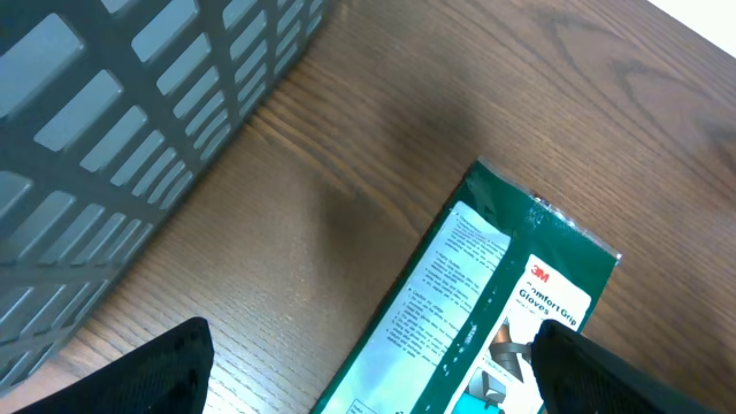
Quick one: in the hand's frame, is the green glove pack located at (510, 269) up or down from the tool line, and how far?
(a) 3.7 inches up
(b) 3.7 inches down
b
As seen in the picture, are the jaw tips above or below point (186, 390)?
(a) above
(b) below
a
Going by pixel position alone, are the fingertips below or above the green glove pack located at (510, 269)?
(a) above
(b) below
b
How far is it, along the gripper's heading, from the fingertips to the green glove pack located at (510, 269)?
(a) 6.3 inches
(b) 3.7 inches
a
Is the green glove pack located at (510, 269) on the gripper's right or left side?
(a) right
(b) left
a
